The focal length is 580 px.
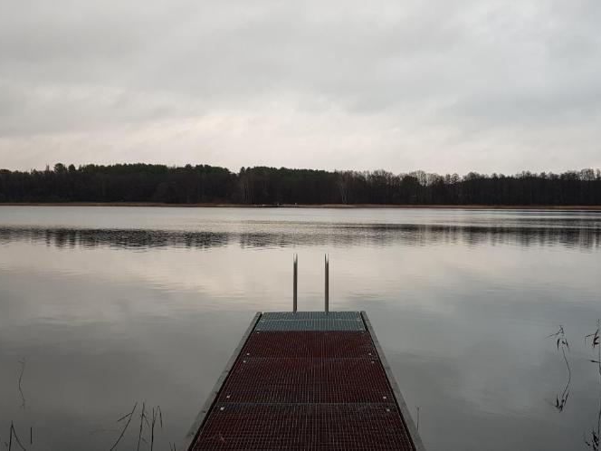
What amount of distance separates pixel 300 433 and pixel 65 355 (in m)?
4.84

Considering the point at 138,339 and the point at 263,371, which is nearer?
the point at 263,371

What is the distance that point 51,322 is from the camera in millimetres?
10557

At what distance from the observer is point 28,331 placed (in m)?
9.92

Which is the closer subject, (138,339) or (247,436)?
(247,436)

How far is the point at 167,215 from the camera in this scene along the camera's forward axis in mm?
60904

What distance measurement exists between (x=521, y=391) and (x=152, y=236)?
24.6m

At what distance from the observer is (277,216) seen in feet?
199

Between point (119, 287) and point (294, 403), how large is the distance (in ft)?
31.8

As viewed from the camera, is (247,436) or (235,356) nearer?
(247,436)

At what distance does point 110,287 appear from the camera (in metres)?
14.3

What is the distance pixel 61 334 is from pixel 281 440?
6.20 meters

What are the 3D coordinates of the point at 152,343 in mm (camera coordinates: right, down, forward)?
(-2299, 1843, 9182)

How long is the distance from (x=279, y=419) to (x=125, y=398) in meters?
2.40

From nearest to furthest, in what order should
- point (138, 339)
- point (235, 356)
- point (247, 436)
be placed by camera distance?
point (247, 436), point (235, 356), point (138, 339)

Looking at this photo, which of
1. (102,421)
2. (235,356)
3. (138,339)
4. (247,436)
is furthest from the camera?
(138,339)

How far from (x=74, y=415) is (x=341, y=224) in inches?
1555

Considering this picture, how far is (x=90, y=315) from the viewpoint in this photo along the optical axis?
11208 millimetres

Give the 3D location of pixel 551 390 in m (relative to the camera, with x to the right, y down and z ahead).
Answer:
(3.11, 2.04, 7.05)

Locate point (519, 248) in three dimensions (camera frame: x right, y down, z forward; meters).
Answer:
(9.29, 0.98, 24.26)

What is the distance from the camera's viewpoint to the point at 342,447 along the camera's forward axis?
4.65 meters

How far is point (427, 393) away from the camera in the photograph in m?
6.95

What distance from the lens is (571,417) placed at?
628 cm
